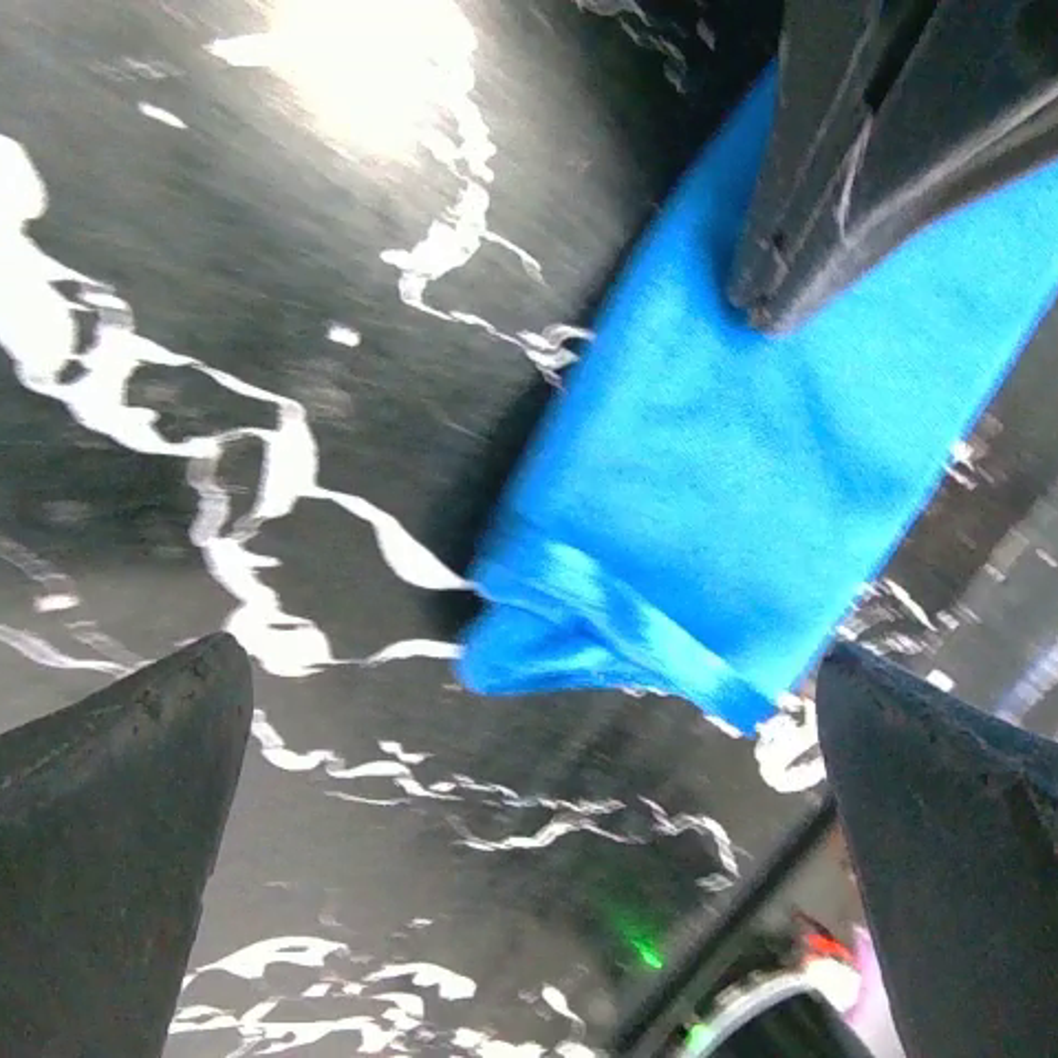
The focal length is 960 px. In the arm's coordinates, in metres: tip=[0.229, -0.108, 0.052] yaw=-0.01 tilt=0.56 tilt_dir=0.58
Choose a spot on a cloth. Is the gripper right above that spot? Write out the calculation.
Cloth: pixel (739, 452)
Where the gripper would land: (436, 533)
Gap right in the image ≈ 0.053 m
Gap up in the image ≈ 0.013 m
Image right, in the arm's axes = (cos(yaw), sin(yaw)) = (cos(-0.01), sin(-0.01)) = (1.000, -0.010)
Image up, in the arm's axes = (-sin(yaw), cos(yaw)) = (0.010, 1.000)
Move = gap right * image right + gap up * image up = 0.053 * (1.000, -0.010) + 0.013 * (0.010, 1.000) = (0.053, 0.012) m
Goal = tip + move = (0.229, -0.108) + (0.053, 0.012) = (0.282, -0.096) m
Distance to move = sqrt(0.053^2 + 0.012^2) = 0.054 m
Lined up (within 0.02 m)? 0.054 >= 0.02, so no
